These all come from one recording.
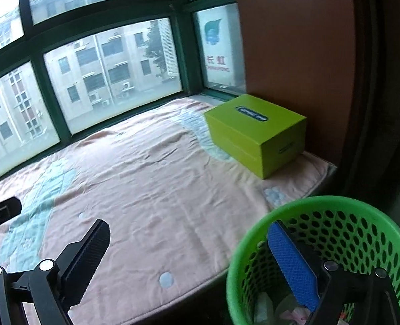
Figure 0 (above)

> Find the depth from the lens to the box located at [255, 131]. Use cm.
37.7
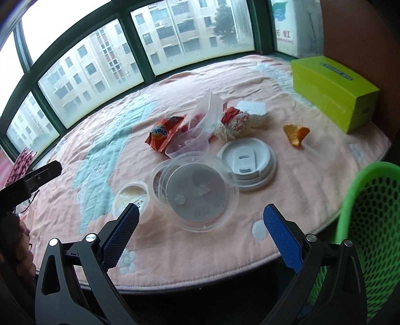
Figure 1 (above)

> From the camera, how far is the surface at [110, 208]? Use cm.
22.9
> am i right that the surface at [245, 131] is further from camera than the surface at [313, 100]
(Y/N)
N
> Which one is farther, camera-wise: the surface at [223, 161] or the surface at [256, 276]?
surface at [223, 161]
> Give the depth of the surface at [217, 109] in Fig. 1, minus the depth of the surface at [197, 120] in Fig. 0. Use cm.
-44.9
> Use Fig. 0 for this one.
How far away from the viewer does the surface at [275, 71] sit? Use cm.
42.3
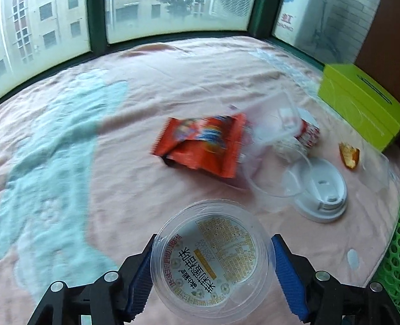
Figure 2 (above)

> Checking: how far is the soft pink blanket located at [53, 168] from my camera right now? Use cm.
21.6
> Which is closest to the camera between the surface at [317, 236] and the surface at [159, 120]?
surface at [317, 236]
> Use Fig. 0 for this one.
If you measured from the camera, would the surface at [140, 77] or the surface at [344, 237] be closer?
surface at [344, 237]
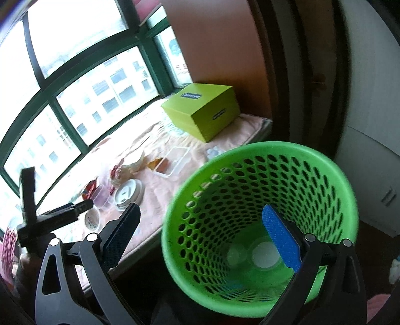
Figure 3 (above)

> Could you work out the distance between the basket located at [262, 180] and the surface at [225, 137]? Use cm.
13.4
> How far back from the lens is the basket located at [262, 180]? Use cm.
30.2
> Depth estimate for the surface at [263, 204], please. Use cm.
33.6
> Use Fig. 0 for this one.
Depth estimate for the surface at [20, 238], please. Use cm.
33.0
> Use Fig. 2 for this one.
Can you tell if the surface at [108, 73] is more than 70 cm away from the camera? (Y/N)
N
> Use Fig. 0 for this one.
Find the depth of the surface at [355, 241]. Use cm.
25.9
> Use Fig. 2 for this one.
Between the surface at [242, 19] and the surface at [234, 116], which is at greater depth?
surface at [242, 19]
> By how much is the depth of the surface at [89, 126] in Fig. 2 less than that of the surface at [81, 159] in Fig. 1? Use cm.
11.0
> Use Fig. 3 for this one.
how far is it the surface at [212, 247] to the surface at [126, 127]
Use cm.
68.8
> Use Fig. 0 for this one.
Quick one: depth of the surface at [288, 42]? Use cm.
35.1
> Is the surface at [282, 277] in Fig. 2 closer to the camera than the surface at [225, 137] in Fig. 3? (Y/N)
Y
